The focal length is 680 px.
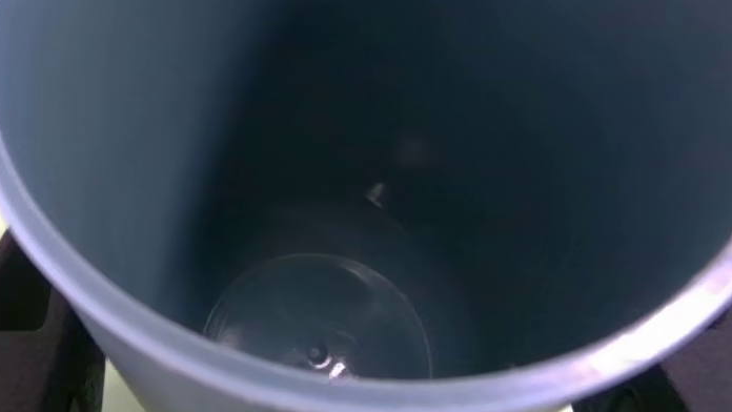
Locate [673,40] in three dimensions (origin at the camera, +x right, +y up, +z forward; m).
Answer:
(0.037, 0.021, 0.089)

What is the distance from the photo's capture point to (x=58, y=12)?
80 mm

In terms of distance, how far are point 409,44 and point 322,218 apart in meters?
0.055

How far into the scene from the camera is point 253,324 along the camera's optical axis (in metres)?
0.160

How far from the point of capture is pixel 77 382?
3.56 inches

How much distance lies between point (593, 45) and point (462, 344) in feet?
0.241

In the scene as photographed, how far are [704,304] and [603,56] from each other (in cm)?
4.9

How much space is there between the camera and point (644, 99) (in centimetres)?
9.5

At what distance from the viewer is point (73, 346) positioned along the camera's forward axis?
0.088 m

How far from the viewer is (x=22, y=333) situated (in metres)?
0.086

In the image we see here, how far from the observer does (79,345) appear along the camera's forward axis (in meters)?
0.091

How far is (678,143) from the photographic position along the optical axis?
3.45 inches

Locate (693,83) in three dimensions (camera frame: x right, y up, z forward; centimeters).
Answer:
(3.8, 1.5, 8.6)

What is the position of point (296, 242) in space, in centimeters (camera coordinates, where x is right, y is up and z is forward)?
(-1.8, -0.9, 16.7)

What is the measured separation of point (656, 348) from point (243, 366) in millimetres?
33

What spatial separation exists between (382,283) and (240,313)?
0.034 m

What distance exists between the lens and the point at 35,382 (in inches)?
3.16
